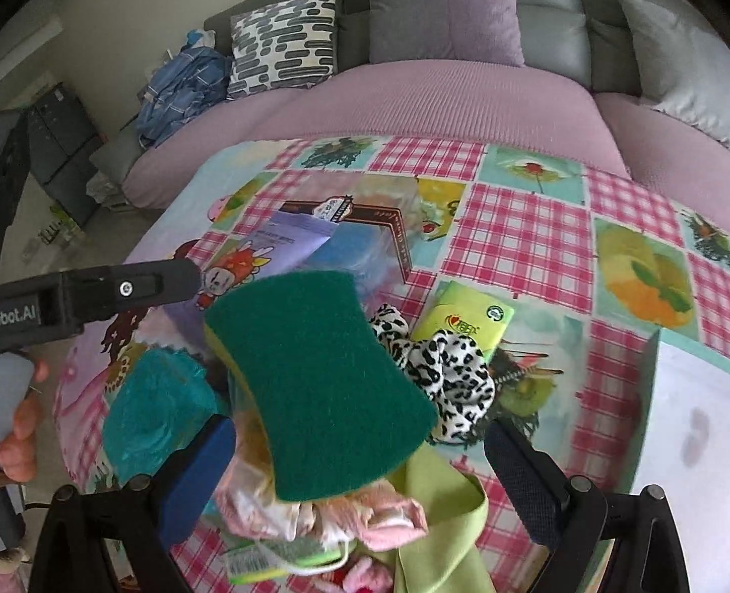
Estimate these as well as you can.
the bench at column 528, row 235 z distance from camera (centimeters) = 23
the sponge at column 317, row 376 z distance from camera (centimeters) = 11
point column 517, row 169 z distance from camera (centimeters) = 29
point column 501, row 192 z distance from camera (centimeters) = 27
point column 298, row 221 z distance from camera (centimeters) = 20
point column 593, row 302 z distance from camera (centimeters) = 18
